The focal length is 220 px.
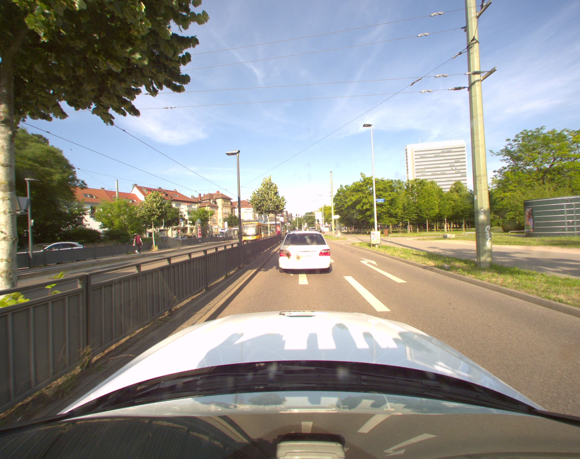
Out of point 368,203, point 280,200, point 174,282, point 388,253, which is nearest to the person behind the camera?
point 174,282

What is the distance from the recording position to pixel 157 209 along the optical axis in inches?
804

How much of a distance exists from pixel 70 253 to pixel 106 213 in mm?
25186

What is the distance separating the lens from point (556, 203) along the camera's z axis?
14384 mm

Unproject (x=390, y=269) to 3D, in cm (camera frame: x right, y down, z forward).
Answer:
(351, 147, 789)

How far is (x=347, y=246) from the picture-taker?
18.4 m

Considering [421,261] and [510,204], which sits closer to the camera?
[421,261]

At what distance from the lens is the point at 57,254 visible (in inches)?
499

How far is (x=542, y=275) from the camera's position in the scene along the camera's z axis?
18.4 feet

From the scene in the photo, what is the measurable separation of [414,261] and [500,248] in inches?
227

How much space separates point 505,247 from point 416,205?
87.0 feet

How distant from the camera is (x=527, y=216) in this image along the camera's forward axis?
1567 cm

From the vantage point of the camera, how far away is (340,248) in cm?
1711

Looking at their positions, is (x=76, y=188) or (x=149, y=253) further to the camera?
(x=76, y=188)

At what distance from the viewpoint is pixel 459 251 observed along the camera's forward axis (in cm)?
1082

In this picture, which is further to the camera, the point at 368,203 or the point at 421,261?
the point at 368,203

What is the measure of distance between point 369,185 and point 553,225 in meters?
20.7

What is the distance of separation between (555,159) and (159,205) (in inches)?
1654

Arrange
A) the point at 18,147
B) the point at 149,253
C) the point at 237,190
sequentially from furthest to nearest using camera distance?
1. the point at 149,253
2. the point at 237,190
3. the point at 18,147

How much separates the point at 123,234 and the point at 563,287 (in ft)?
126

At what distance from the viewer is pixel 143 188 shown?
215 feet

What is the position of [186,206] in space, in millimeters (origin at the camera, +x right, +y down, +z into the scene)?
(-36902, -7197, 74721)

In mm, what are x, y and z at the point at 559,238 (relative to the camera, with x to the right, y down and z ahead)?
(16244, 615, 13284)
